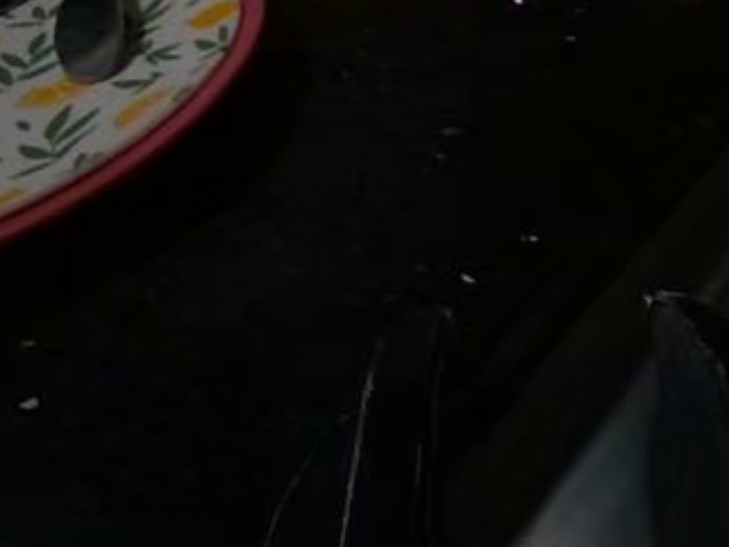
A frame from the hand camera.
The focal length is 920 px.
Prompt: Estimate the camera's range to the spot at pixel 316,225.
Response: approximately 0.206 meters

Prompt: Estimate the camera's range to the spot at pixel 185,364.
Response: approximately 0.178 meters

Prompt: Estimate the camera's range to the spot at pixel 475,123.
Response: approximately 0.232 meters

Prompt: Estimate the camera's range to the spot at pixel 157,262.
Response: approximately 0.203 meters

